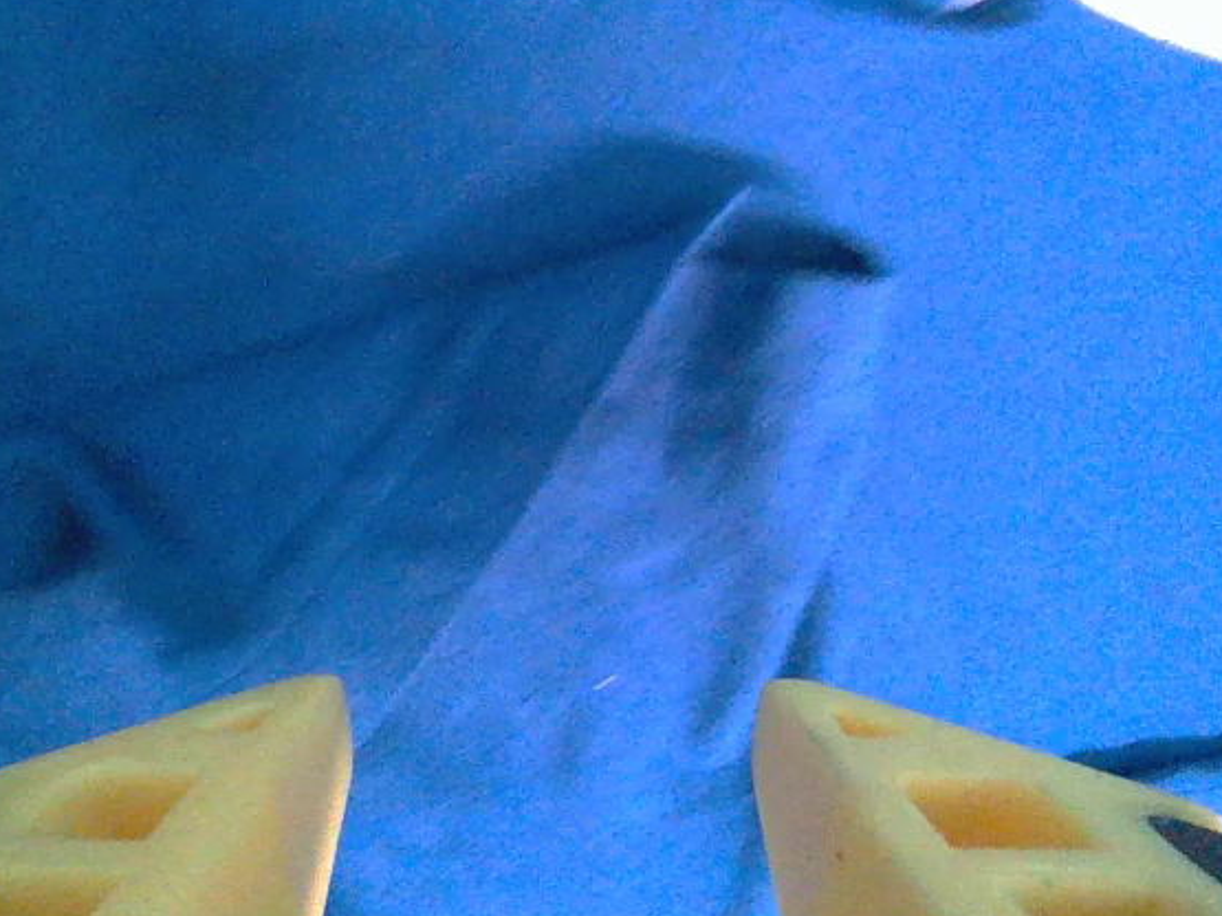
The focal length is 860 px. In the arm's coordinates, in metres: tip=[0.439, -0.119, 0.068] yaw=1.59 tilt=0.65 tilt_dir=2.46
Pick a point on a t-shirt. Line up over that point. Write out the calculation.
T-shirt: pixel (692, 476)
Where the gripper would land: (412, 621)
Gap right in the image ≈ 0.054 m
Gap up in the image ≈ 0.022 m
Image right, in the arm's axes = (cos(yaw), sin(yaw)) = (cos(1.59), sin(1.59)) = (-0.019, 1.000)
Image up, in the arm's axes = (-sin(yaw), cos(yaw)) = (-1.000, -0.019)
Move = gap right × image right + gap up × image up = 0.054 × (-0.019, 1.000) + 0.022 × (-1.000, -0.019) = (-0.023, 0.054) m
New position = tip + move = (0.439, -0.119) + (-0.023, 0.054) = (0.416, -0.065) m
Distance to move = √((-0.023)² + 0.054²) = 0.059 m
Lined up before the move (within 0.02 m)? 0.059 ≥ 0.02, so no
